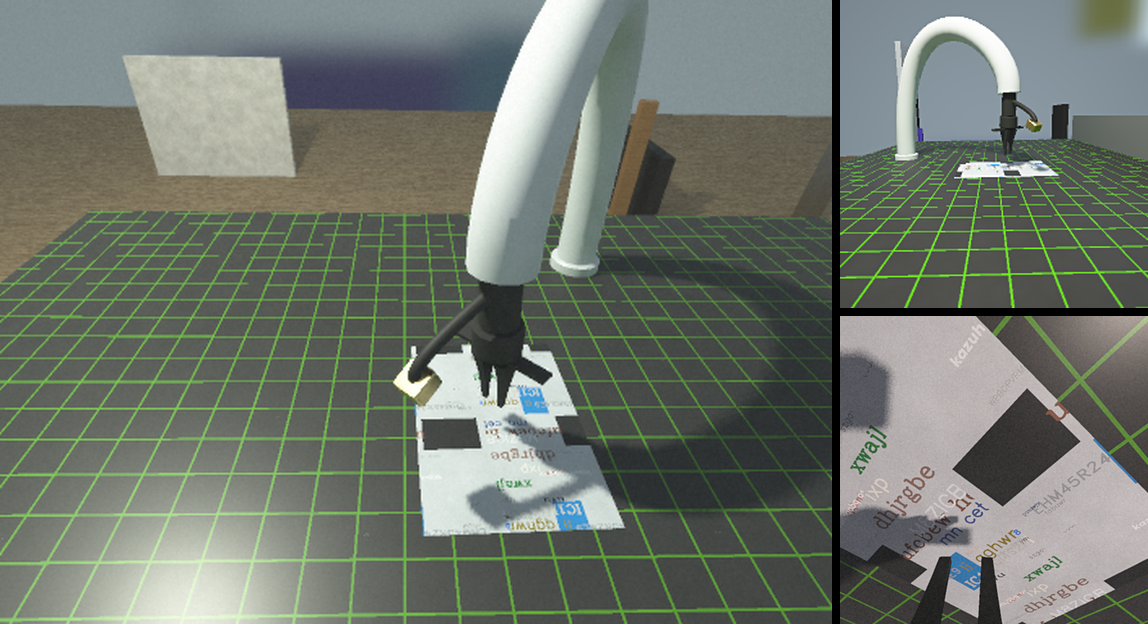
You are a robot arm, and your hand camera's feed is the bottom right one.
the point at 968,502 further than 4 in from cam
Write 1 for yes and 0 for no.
1
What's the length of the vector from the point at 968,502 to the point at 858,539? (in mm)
Just about 107 mm.
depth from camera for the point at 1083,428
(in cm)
I'd estimate 13.5 cm.
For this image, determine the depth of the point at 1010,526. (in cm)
Estimated at 17.6 cm.
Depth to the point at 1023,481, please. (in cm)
Approximately 15.5 cm.
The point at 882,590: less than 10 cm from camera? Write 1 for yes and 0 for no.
0
